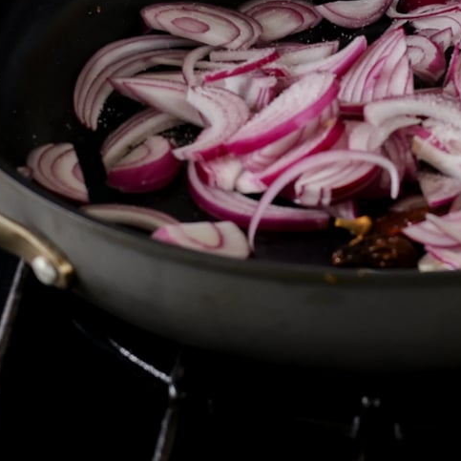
<question>Could a parallel gripper set to 4 centimetres close around the sliced red onion @ 307,167? Return JSON.</question>
<answer>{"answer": true}</answer>
<question>If I'm looking through this camera, how far away is the sliced red onion @ 307,167? Use cm. Return JSON.</question>
<answer>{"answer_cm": 65.1}</answer>
